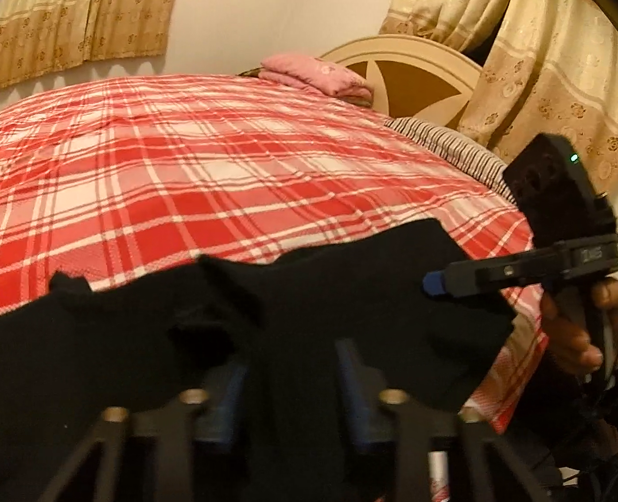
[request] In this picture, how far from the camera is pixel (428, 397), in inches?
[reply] 5.4 in.
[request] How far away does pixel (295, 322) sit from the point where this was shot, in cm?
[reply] 14.3 cm.
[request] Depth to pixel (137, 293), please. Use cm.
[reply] 11.2 cm.
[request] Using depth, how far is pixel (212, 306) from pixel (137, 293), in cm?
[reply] 4.0 cm.
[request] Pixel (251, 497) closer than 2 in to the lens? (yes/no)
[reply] No.
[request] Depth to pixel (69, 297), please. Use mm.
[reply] 92 mm.
